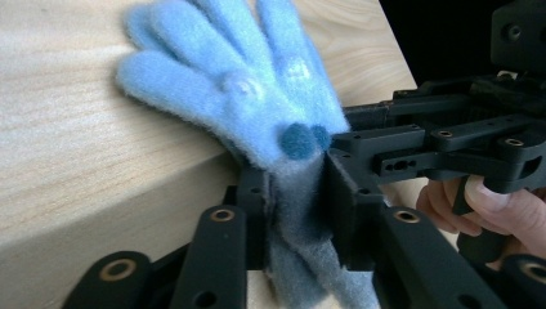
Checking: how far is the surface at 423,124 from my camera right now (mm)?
151 millimeters
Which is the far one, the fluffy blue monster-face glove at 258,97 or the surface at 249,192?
the fluffy blue monster-face glove at 258,97
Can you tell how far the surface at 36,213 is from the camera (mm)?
62 millimeters
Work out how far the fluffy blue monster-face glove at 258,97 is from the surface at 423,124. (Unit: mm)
100 millimeters
